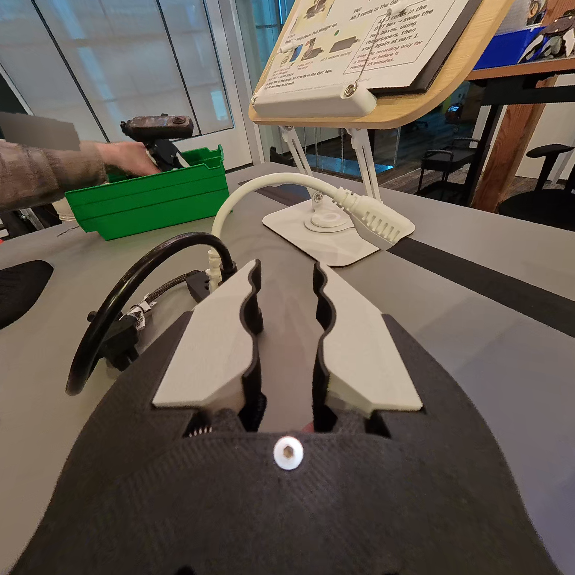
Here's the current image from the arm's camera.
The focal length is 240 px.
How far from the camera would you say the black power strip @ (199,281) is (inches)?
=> That's 11.2in.
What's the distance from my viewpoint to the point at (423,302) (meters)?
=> 0.247m, roughly.
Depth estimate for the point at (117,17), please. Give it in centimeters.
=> Roughly 331.4cm from the viewpoint.
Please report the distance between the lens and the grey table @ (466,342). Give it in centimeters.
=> About 20.5cm from the camera.
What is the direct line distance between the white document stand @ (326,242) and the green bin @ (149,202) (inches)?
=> About 13.8in.
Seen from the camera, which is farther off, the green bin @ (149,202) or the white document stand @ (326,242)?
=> The farther one is the green bin.
